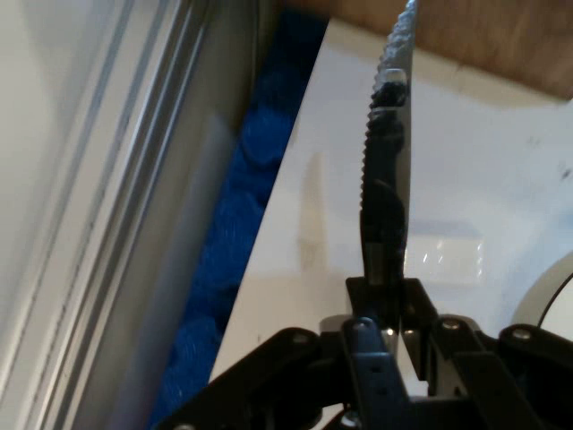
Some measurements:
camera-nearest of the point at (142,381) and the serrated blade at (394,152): serrated blade at (394,152)
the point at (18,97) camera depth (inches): 17.2
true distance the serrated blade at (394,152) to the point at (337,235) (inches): 9.3
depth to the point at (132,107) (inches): 17.5
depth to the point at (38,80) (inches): 17.5
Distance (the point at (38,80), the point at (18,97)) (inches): 0.9
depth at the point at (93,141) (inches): 17.7
